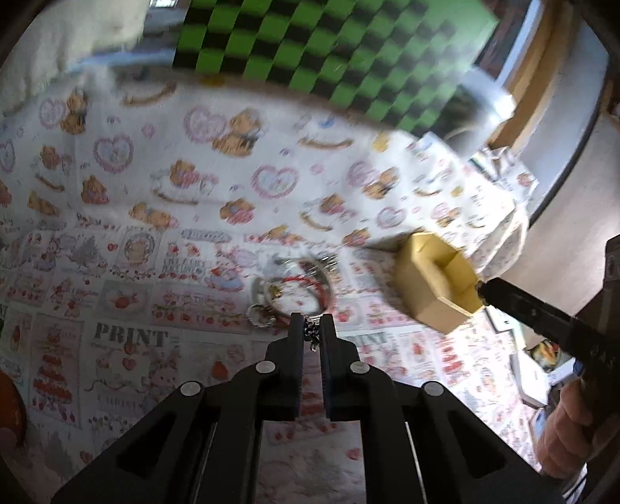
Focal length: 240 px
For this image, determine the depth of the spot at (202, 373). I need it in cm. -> Approx. 12.4 cm.
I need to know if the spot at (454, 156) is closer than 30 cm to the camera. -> Yes.
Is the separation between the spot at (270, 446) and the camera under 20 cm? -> Yes.
